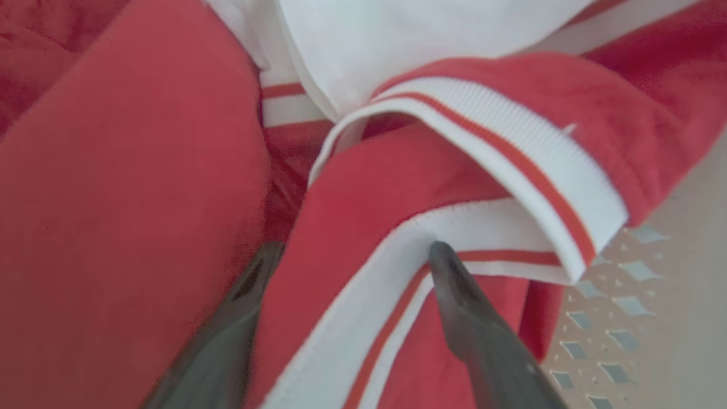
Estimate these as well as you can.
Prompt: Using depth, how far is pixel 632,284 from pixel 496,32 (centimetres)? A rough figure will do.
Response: 9cm.

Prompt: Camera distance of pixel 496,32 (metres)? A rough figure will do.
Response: 0.12m.

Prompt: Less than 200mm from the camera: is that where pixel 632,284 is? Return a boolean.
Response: True

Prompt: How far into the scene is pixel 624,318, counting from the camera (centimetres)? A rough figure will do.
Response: 12cm.

